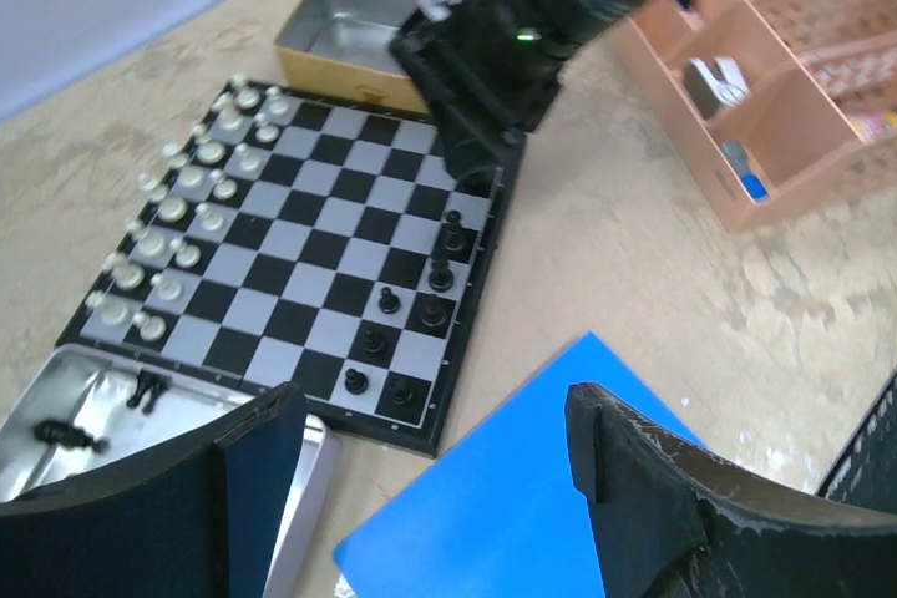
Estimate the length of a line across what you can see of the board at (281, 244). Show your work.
True span: about 28.2 cm
Edges: (144, 205), (479, 300)
Apparent span = sqrt((479 - 144)^2 + (300 - 205)^2) = 348 px
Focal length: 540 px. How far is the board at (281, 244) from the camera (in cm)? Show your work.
Depth = focal length * true span / apparent span = 540 * 28.2 / 348 = 43.8 cm
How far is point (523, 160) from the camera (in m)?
0.47
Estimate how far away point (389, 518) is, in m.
0.34
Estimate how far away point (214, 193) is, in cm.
42.9
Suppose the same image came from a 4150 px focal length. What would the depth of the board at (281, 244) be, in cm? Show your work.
Depth = focal length * true span / apparent span = 4150 * 28.2 / 348 = 336.3 cm
